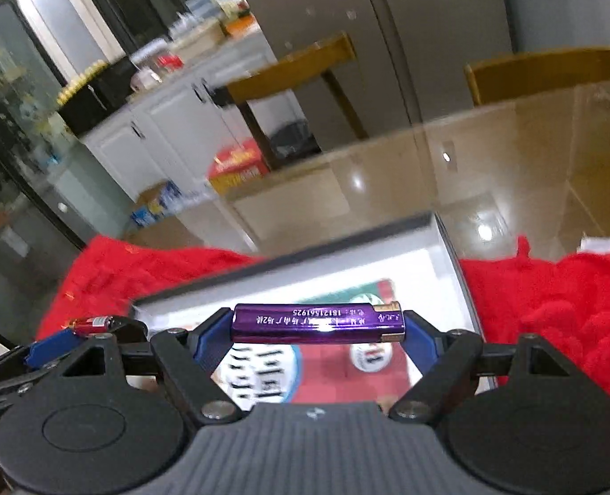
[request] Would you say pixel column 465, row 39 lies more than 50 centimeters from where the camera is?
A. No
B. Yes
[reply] B.
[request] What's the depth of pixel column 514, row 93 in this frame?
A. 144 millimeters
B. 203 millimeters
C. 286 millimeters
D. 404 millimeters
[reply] D.
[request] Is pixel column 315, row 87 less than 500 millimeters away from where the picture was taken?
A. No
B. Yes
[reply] A.
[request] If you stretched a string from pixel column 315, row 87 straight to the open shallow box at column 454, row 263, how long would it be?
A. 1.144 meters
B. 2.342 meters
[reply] A.
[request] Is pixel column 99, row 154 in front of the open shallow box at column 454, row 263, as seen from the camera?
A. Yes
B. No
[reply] B.
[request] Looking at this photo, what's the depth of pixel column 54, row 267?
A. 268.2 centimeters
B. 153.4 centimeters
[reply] B.
